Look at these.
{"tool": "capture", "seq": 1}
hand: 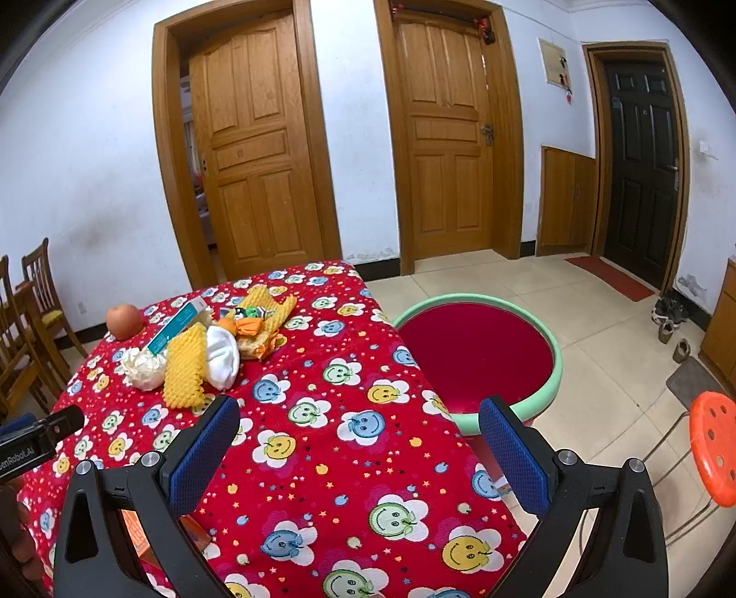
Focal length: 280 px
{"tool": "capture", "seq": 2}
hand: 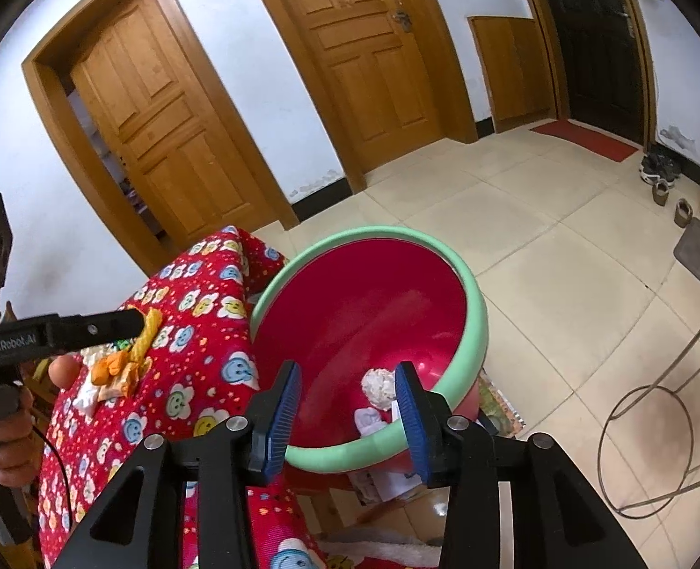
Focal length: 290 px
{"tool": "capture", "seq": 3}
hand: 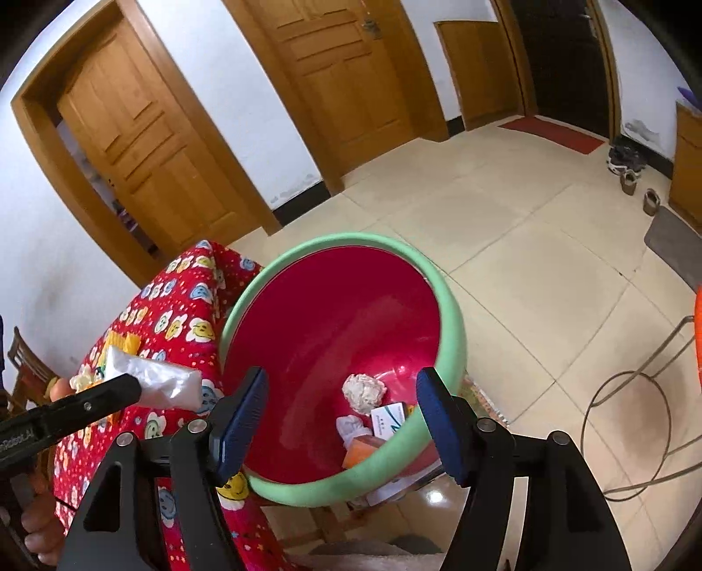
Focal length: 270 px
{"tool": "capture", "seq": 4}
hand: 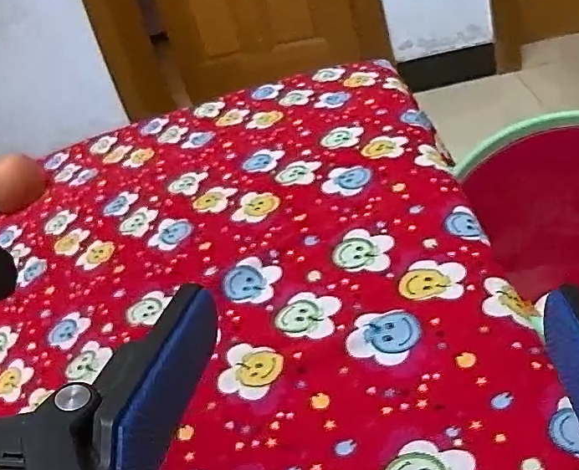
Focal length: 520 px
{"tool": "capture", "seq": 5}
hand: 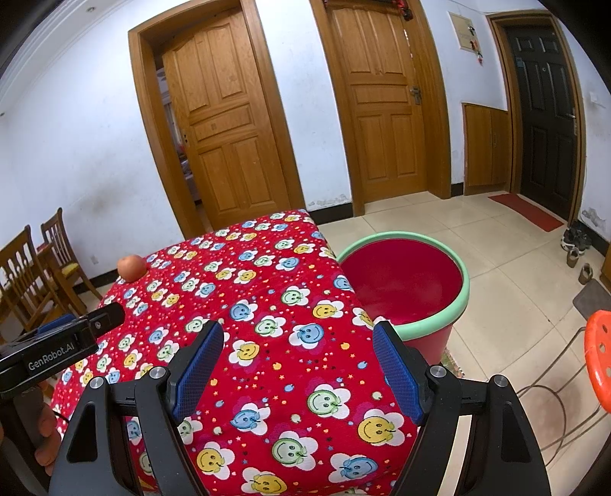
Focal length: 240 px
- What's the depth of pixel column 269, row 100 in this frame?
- Around 1262 millimetres
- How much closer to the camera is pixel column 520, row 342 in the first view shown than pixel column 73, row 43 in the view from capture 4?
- 1250 millimetres
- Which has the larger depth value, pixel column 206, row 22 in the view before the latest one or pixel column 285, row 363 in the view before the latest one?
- Pixel column 206, row 22 in the view before the latest one
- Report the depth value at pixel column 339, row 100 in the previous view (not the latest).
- Around 510 millimetres
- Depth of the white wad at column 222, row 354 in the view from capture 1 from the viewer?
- Around 266 millimetres
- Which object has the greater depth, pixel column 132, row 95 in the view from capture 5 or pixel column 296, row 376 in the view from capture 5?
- Pixel column 132, row 95 in the view from capture 5
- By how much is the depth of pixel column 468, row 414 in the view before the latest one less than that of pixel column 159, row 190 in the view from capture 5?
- 1248 millimetres
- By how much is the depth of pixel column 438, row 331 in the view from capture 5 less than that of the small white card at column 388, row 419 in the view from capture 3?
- 90 millimetres
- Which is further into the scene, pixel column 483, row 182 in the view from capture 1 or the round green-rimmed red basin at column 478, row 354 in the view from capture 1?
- Pixel column 483, row 182 in the view from capture 1
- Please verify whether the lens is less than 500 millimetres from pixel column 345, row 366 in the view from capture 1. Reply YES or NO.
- YES
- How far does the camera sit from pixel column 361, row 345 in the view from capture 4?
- Around 264 millimetres
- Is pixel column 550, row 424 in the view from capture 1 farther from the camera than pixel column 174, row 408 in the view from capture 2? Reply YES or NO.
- YES
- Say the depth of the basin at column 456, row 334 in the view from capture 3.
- Around 152 millimetres
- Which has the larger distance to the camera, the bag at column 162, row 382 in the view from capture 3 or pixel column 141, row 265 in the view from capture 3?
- Pixel column 141, row 265 in the view from capture 3
